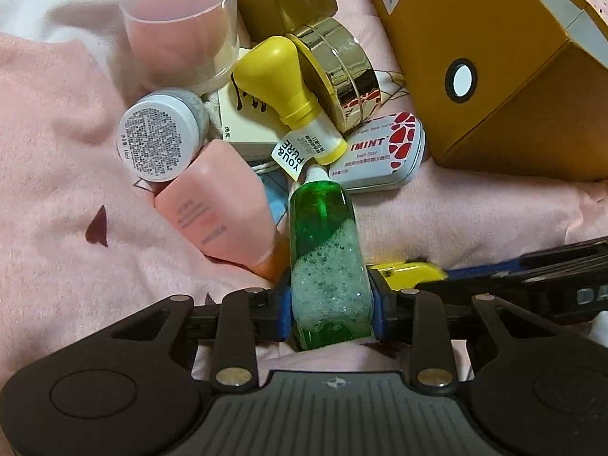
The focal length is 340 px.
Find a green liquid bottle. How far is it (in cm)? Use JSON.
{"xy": [329, 283], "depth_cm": 12.5}
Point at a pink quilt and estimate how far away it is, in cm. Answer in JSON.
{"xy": [52, 80], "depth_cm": 9.9}
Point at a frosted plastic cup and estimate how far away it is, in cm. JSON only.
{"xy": [179, 3], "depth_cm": 12.7}
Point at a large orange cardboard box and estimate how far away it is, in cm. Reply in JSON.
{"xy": [521, 80], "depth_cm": 14.5}
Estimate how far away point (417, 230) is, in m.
0.19
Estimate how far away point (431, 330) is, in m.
0.08
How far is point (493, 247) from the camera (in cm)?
19.1
